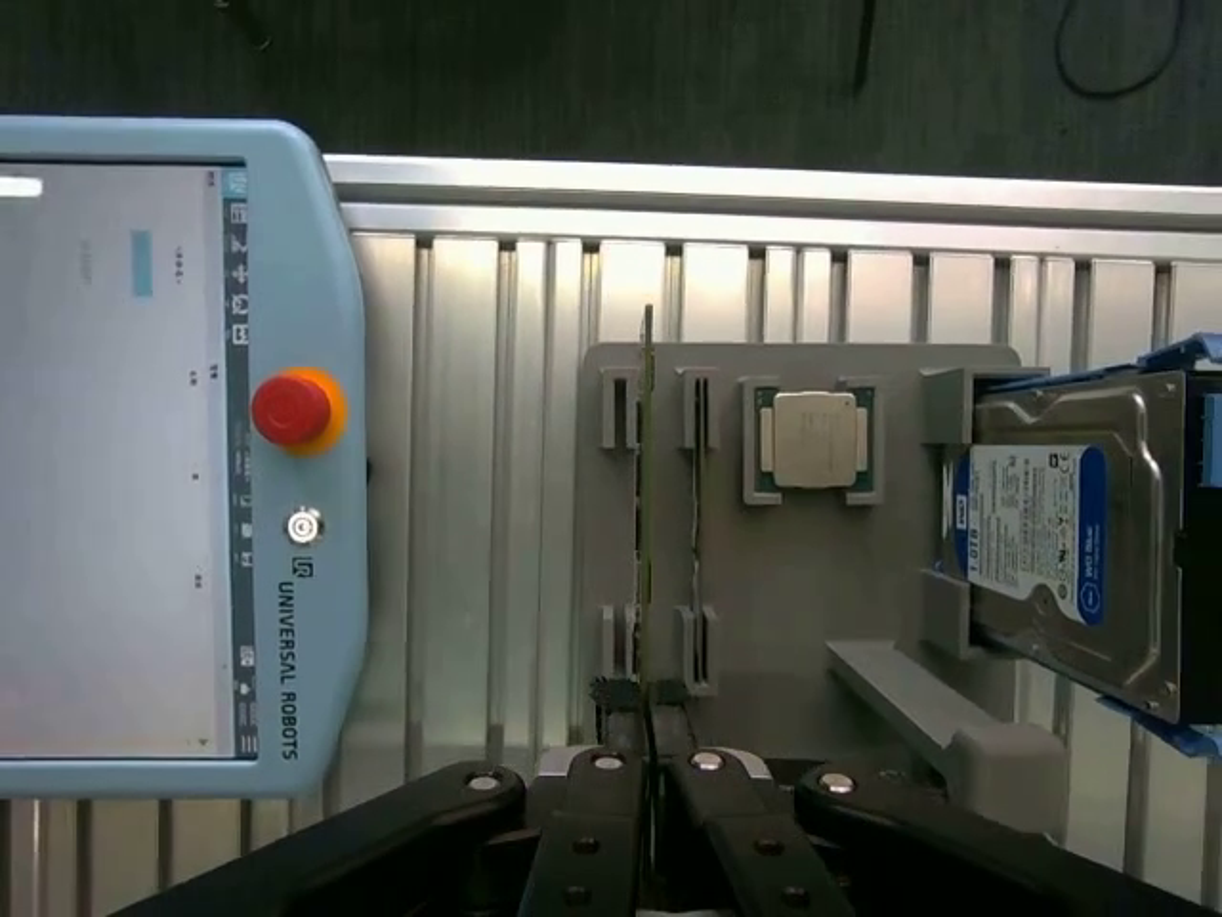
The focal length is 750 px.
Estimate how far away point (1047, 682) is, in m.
0.37
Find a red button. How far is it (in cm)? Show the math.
Location: (291, 409)
Endpoints: (292, 375), (292, 446)
Apparent span = 446 - 375 = 71 px
Real span ~ 2.8 cm
Distance = focal length * real span / apparent span = 750 * 2.8 / 71 = 29.6 cm
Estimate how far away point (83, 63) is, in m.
1.18
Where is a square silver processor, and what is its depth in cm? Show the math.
Location: (816, 425)
Endpoints: (816, 392), (816, 488)
Apparent span = 488 - 392 = 96 px
Real span ~ 4.3 cm
Distance = focal length * real span / apparent span = 750 * 4.3 / 96 = 33.6 cm
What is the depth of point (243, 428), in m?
0.33
